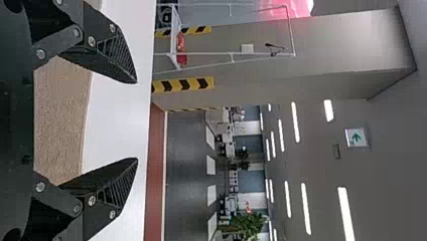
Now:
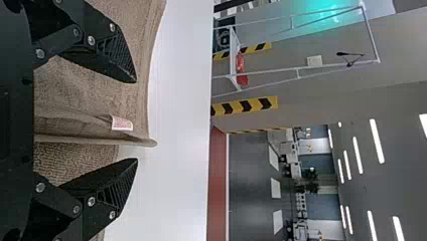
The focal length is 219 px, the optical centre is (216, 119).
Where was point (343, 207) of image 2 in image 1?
[268, 180]
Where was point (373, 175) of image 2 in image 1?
[291, 152]
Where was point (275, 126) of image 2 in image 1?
[211, 105]
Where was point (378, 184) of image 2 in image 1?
[294, 159]
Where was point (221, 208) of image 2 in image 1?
[158, 182]
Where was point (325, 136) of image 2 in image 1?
[257, 119]
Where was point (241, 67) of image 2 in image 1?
[181, 47]
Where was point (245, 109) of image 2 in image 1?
[183, 88]
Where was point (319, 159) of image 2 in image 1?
[251, 139]
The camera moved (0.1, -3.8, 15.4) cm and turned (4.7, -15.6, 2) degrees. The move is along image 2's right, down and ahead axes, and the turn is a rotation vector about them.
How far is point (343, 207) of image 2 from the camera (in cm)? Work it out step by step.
In image 1: (268, 180)
Lens distortion: small
Corrected for the turn = (268, 180) rotated by (-4.7, 15.6, -2) degrees = (343, 205)
Shift in y = 205 - 207 = -2 px, too small to triangulate
Depth by eye: about 1063.4 cm
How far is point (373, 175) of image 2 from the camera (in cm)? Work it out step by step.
In image 1: (291, 152)
Lens distortion: small
Corrected for the turn = (291, 152) rotated by (-4.7, 15.6, -2) degrees = (370, 173)
Shift in x = 370 - 373 = -3 px, too small to triangulate
Depth by eye: about 602.3 cm
